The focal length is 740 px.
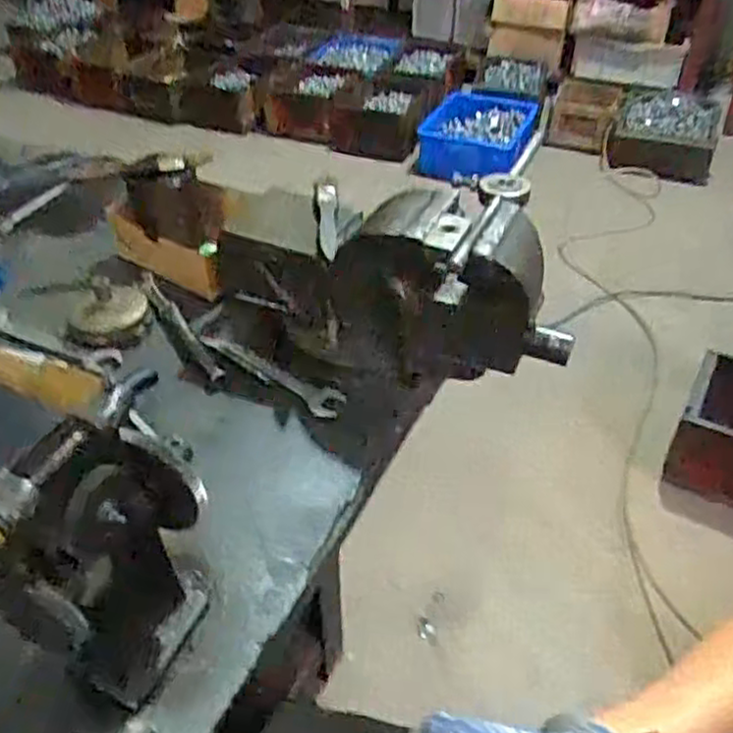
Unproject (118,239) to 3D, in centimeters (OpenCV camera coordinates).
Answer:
(-27.2, -13.9, 80.5)

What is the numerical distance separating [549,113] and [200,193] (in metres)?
1.98

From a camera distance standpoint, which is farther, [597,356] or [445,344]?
[597,356]

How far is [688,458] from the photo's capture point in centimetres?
131.7

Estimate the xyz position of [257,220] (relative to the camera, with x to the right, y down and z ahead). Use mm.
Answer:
(-124, -167, 842)

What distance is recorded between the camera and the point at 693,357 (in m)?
1.88

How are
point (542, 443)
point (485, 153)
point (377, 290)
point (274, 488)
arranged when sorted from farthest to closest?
point (485, 153), point (542, 443), point (377, 290), point (274, 488)

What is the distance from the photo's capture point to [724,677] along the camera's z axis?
362 millimetres

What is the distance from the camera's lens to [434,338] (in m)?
0.65

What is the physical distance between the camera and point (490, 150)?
2.45 m

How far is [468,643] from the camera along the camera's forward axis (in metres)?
1.14

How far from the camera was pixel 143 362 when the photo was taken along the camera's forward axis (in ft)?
2.30

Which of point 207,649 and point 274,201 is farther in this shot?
point 274,201

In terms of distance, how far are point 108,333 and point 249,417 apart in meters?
0.18

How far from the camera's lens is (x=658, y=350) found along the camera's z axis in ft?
6.11

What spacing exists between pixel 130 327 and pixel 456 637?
716 millimetres

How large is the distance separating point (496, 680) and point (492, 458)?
25.61 inches

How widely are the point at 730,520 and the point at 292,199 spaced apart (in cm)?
101.7

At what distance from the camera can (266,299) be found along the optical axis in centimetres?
69.8

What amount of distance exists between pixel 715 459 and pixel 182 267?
1020 mm

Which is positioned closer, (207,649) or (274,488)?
(207,649)

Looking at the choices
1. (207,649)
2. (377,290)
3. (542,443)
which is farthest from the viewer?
(542,443)

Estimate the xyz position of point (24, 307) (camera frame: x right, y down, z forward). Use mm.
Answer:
(-351, -61, 753)
